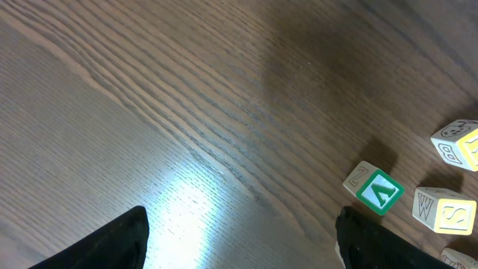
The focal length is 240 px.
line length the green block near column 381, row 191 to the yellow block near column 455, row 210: 63 millimetres
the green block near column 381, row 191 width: 30 millimetres
